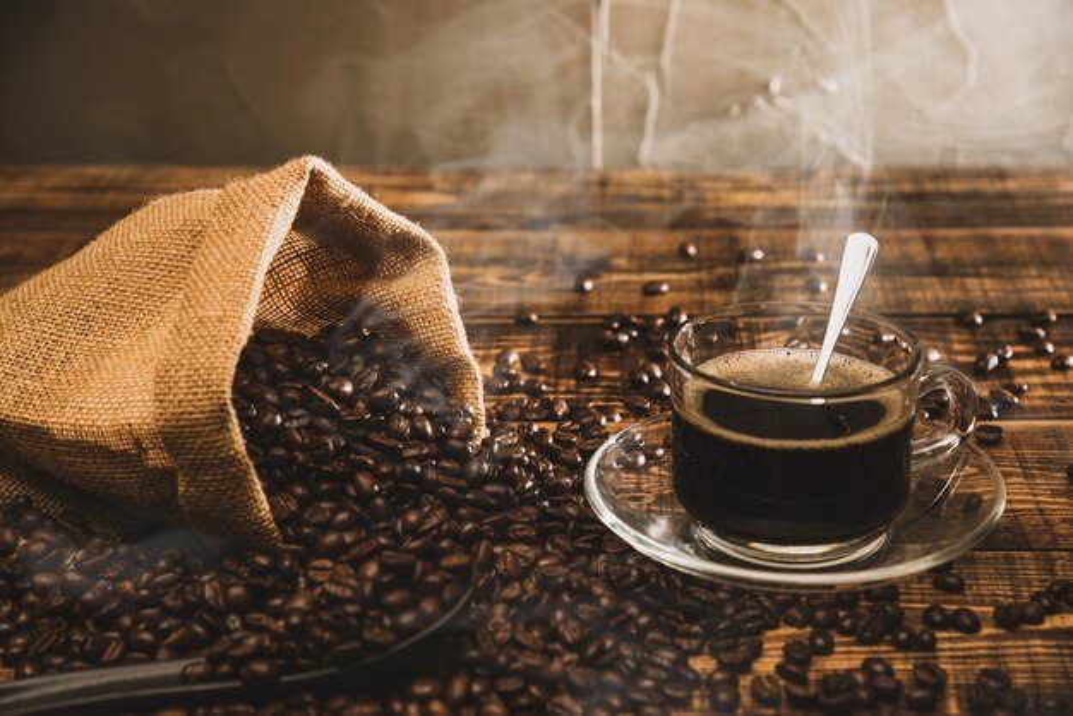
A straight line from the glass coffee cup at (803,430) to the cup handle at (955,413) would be 76mm long.
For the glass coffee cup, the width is 87mm.
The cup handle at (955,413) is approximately 20mm in width.
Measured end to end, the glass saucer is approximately 138mm.
